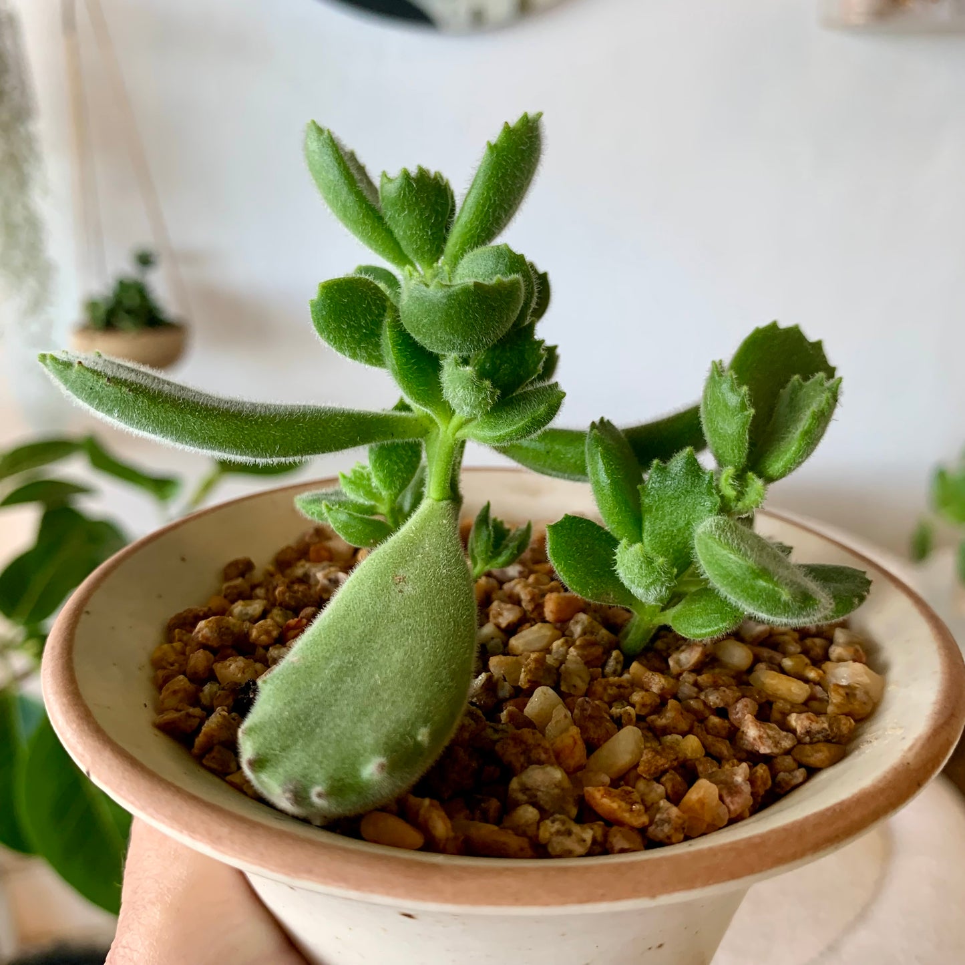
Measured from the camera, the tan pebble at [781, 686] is 0.163m away.
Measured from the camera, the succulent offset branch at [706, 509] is 0.150m away.
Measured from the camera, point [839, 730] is 0.156m away.
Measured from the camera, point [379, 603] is 0.145m away.
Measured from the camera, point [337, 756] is 0.133m away.
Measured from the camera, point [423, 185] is 0.153m away.
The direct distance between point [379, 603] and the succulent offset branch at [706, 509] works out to 0.041m.
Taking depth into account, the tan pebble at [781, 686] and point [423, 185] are 0.080m apart.
